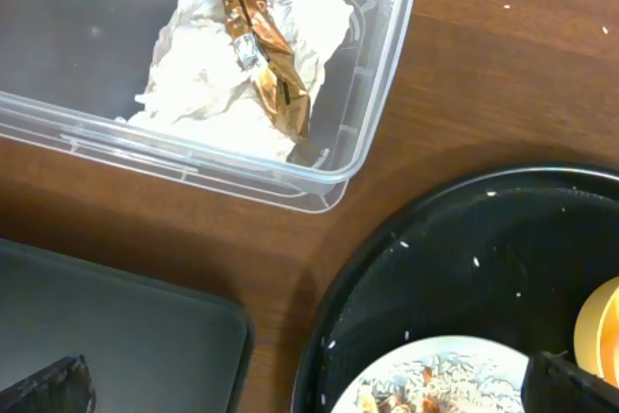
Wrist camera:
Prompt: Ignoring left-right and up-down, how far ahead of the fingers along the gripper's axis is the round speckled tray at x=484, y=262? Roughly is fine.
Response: 20 cm

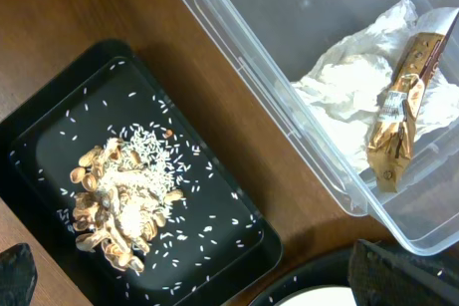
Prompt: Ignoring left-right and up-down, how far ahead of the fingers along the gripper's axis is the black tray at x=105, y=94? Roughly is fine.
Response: 25 cm

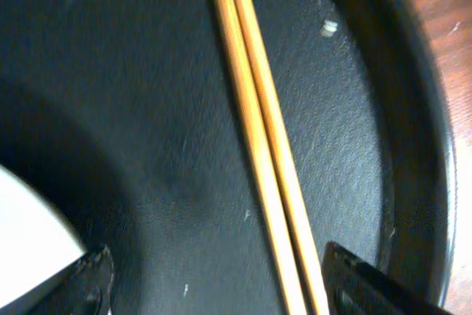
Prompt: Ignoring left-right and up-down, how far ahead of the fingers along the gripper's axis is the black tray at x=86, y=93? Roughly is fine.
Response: 5 cm

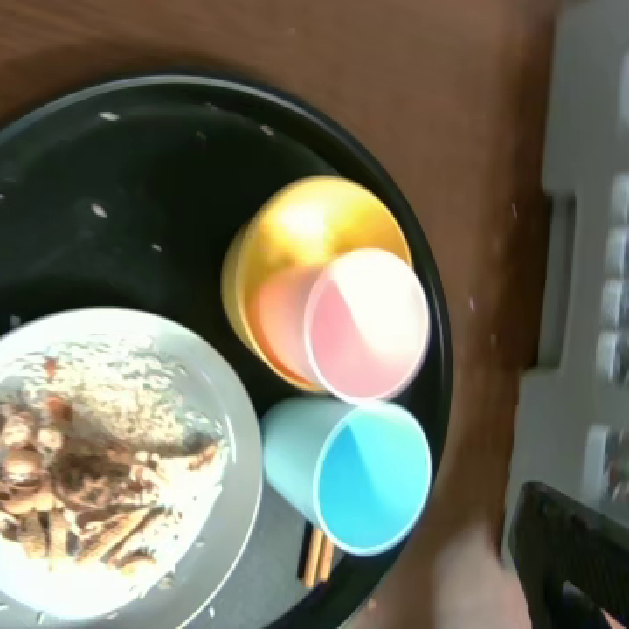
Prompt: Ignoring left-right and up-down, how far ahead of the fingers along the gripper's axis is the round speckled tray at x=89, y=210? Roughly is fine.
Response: 23 cm

